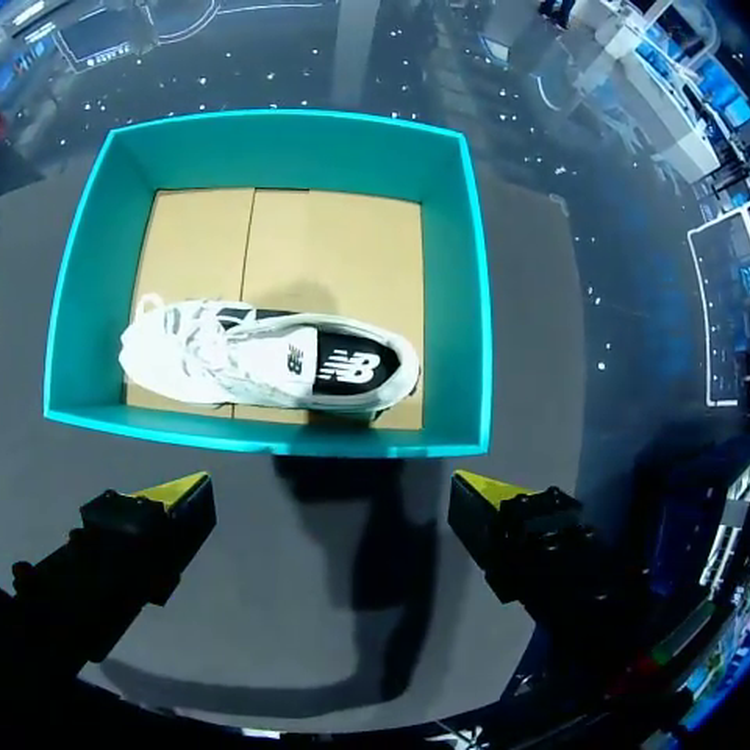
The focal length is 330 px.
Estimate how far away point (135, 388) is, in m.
0.342
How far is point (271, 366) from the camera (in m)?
0.263
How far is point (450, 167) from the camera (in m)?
0.286
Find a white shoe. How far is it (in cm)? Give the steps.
Position in the image: (269, 358)
Opposite edges: (266, 406), (274, 312)
Span in the image = √((274 − 266)² + (406 − 312)²) = 94 px
Actual span ≈ 7.8 cm
Depth = focal length × actual span ÷ span in the image = 330 × 7.8 ÷ 94 = 27.4 cm
